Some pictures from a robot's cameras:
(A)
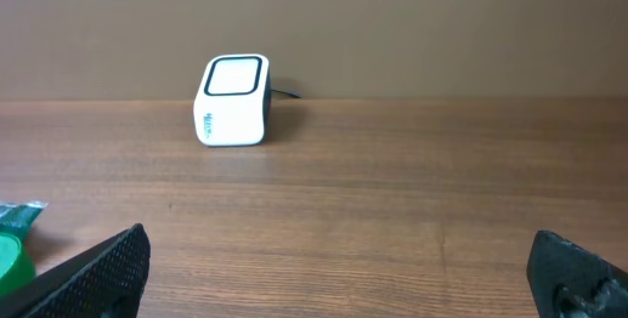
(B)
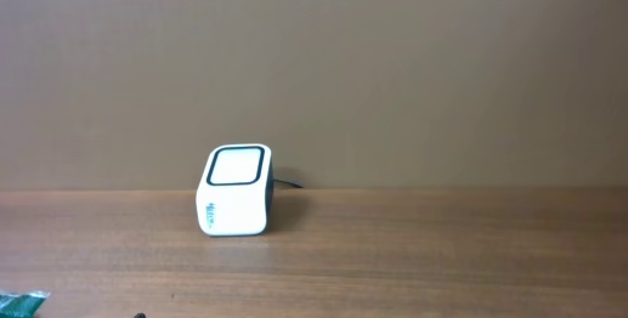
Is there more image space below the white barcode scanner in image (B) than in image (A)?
no

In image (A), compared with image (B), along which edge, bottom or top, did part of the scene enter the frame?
bottom

